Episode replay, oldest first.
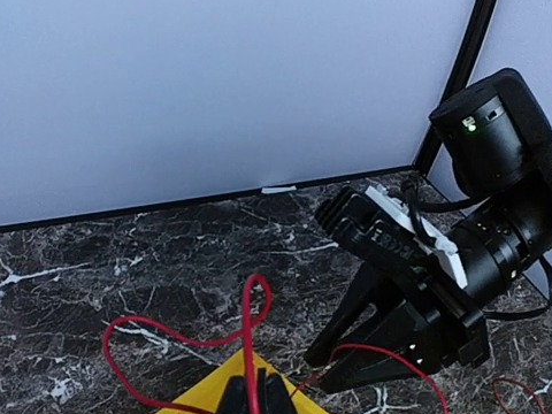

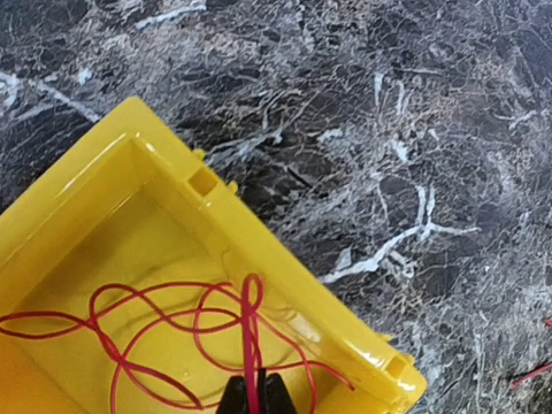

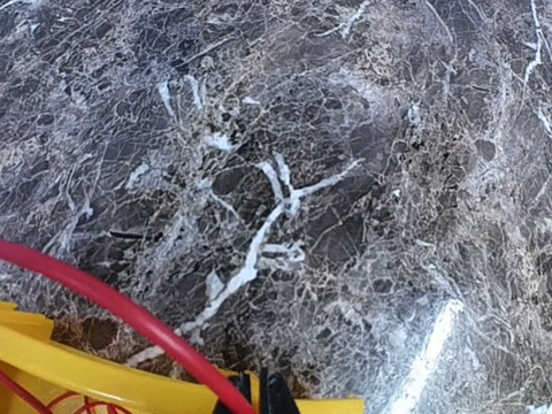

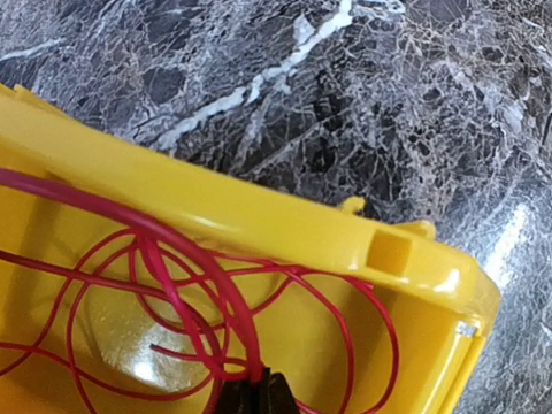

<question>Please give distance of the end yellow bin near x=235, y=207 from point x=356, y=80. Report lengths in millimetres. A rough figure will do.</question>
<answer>Around 102 mm.</answer>
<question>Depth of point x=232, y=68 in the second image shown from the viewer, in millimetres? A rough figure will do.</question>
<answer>203 mm or so.</answer>
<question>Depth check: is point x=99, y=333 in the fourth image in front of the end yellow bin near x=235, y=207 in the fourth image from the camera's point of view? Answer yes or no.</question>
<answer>No</answer>
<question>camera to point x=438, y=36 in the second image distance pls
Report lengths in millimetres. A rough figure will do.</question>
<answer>Depth: 254 mm.</answer>
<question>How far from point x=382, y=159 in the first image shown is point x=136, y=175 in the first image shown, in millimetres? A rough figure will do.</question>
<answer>Straight line: 490 mm.</answer>
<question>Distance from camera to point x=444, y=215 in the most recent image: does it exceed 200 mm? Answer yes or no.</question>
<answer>No</answer>
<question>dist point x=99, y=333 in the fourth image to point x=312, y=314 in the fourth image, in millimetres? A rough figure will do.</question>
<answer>About 81 mm, straight-line.</answer>
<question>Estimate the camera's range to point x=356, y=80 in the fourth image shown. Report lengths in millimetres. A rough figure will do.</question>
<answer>Its depth is about 145 mm.</answer>
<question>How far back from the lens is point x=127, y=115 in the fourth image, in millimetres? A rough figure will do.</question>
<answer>It's 144 mm away.</answer>
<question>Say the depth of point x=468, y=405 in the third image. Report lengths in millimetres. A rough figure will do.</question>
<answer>Looks like 182 mm.</answer>
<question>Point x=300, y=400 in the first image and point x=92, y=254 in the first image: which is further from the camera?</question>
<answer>Point x=92, y=254 in the first image is further.</answer>
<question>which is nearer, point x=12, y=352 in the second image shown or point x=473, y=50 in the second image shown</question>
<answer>The closer one is point x=12, y=352 in the second image shown.</answer>
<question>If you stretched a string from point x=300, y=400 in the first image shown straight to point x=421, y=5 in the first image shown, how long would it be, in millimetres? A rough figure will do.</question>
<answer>It comes to 617 mm.</answer>
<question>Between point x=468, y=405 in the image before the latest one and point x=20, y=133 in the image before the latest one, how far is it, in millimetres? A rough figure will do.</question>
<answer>They're about 293 mm apart.</answer>
